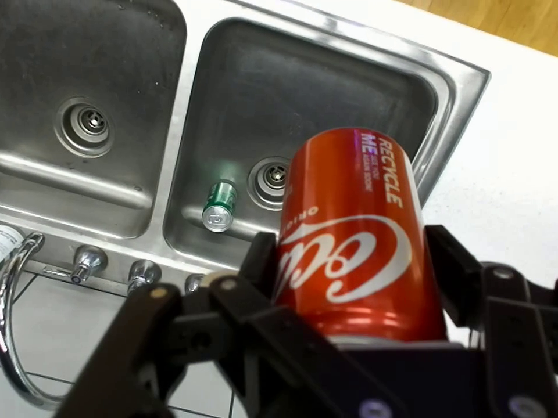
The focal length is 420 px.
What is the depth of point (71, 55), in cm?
73.9
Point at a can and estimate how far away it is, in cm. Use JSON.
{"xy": [347, 232], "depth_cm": 13.8}
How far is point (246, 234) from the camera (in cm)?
85.7
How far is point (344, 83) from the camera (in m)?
0.739
